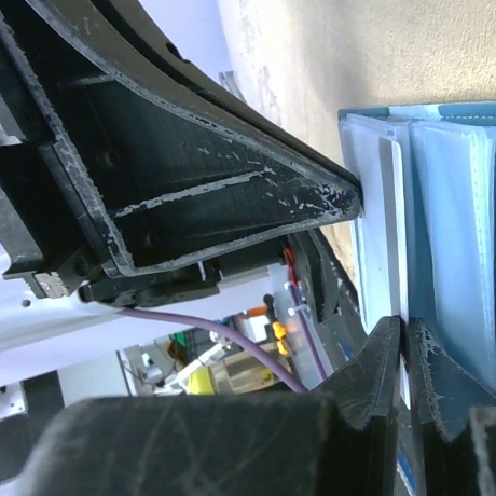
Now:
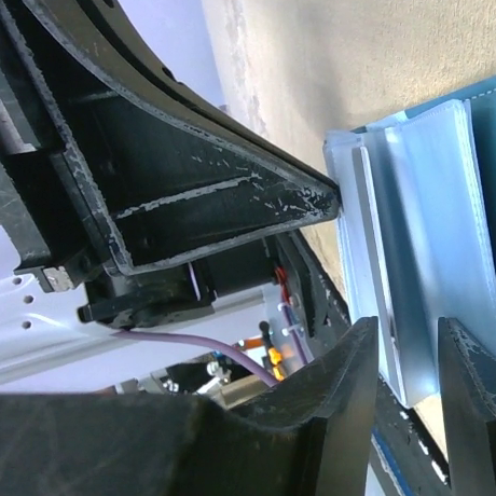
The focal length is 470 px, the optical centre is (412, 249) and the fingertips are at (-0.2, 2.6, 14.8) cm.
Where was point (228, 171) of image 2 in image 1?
[238, 165]
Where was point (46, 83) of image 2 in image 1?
[31, 66]
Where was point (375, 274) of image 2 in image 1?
[393, 276]
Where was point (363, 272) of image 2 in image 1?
[380, 273]
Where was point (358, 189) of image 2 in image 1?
[384, 187]
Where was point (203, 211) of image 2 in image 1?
[211, 208]
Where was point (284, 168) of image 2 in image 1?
[300, 163]
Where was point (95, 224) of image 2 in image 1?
[91, 223]
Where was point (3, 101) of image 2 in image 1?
out of view
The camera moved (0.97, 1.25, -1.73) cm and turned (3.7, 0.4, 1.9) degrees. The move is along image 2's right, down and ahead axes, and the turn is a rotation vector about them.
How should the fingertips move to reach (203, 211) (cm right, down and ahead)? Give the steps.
Same point in image 1: (211, 208)
Lens distortion: small
Corrected for the turn = (211, 208) rotated by (-3.7, -0.4, -1.9) degrees = (207, 245)
Parallax in y = 245 − 211 = 34 px
Pixels from centre = 245 − 249 = -4 px
Depth = (focal length × move down − pixels from centre × move ahead) ÷ parallax = (470 × 1.25 − (-4) × (-1.73)) ÷ 34 = (587.5 − 6.92) ÷ 34 = 580.58 ÷ 34 = 17.1 cm
Right of the camera = (x − centre x) × depth ÷ focal length = (203 − 412) × 17.1 ÷ 470 = -7.6 cm
Down from the camera = (y − centre y) × depth ÷ focal length = (211 − 249) × 17.1 ÷ 470 = -1.4 cm
From the fingertips = (right, down, depth) − fingertips = (-7.6, -1.4, 17.1) − (-0.2, 2.6, 14.8) = (-7.4, -4.0, 2.3) cm
Would the fingertips close on that exact spot? no
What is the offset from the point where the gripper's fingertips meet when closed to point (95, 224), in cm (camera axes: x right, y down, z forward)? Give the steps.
Same point in image 1: (91, 223)
Lens distortion: small
Corrected for the turn = (91, 223) rotated by (-3.7, -0.4, -1.9) degrees = (86, 264)
Parallax in y = 264 − 224 = 40 px
Pixels from centre = 264 − 249 = 15 px
Depth = (focal length × move down − pixels from centre × move ahead) ÷ parallax = (470 × 1.25 − 15 × (-1.73)) ÷ 40 = (587.5 − (-25.95)) ÷ 40 = 613.45 ÷ 40 = 15.3 cm
Right of the camera ≈ -10.5 cm
Down from the camera ≈ -0.8 cm
From the fingertips = (right, down, depth) − fingertips = (-10.5, -0.8, 15.3) − (-0.2, 2.6, 14.8) = (-10.3, -3.4, 0.5) cm
Would the fingertips close on that exact spot? no
